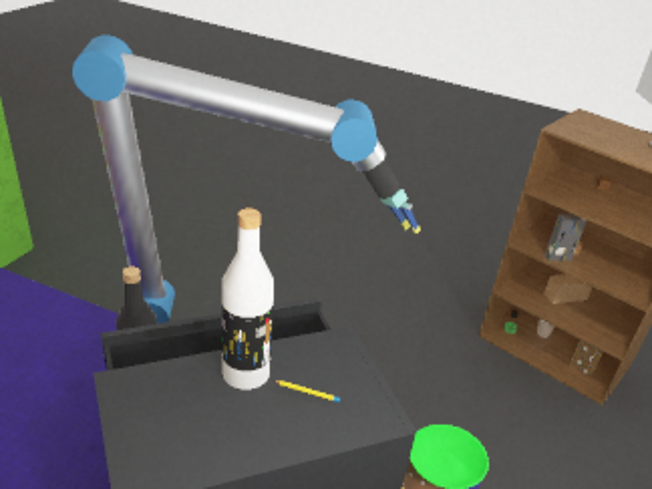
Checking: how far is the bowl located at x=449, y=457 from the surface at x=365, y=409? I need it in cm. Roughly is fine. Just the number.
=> 35
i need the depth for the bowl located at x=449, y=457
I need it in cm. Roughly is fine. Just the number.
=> 126
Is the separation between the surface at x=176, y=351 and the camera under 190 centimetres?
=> Yes
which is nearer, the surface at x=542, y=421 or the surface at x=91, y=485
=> surface at x=91, y=485
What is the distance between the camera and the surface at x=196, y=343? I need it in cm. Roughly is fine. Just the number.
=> 120
